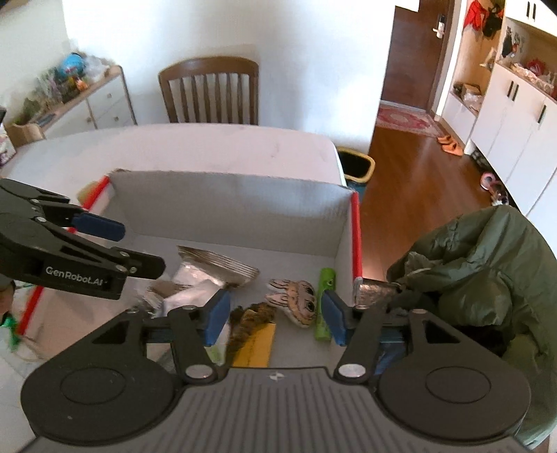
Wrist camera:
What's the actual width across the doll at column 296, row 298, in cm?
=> 4.8 centimeters.
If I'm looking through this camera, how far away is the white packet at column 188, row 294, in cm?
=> 20.0 centimeters.
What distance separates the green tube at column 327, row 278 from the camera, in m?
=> 0.275 meters.
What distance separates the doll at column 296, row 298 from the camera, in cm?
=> 24.7 centimeters.
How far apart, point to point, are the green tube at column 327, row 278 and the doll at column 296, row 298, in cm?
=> 4.7 centimeters.
